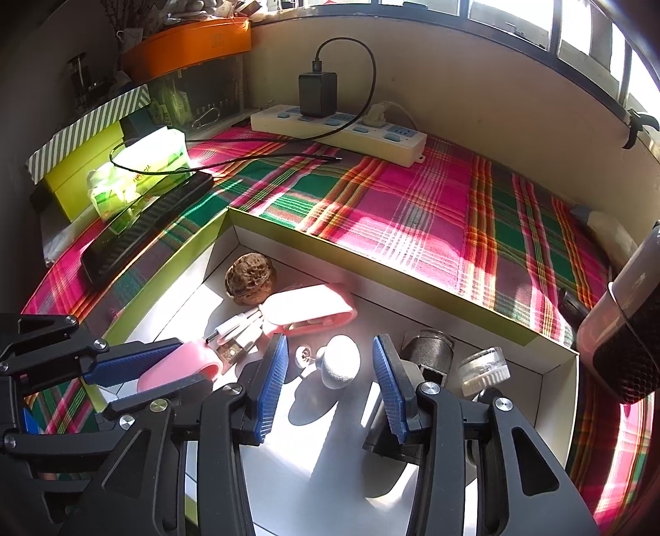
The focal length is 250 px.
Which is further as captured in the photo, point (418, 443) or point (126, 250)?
point (126, 250)

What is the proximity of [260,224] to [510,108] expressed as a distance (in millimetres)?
381

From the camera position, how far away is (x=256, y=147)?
299 millimetres

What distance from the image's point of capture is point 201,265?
0.152m

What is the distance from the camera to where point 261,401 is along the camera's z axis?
74 mm

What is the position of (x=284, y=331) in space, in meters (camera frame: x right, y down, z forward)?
(-0.022, 0.028, 0.127)

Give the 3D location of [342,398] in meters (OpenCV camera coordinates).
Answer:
(0.007, 0.062, 0.117)

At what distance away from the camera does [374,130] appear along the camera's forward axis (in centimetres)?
27.2

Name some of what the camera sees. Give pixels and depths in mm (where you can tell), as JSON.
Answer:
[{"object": "white cable plug", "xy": [234, 329]}, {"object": "small ring", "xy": [304, 354]}, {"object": "pink clip", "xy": [307, 309], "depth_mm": 123}, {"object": "walnut", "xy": [249, 285], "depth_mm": 132}, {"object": "metal fitting", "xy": [429, 354], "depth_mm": 109}]

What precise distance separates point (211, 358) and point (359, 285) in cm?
8.9

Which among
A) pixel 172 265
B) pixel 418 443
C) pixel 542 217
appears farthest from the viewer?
pixel 542 217

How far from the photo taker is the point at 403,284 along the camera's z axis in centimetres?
12.7

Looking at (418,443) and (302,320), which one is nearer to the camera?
(418,443)

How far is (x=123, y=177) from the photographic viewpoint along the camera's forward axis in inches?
8.01

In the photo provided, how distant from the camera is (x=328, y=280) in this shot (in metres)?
0.156

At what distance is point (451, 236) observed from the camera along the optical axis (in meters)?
0.194

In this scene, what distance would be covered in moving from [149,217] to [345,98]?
35.8 centimetres

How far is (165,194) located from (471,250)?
0.304m
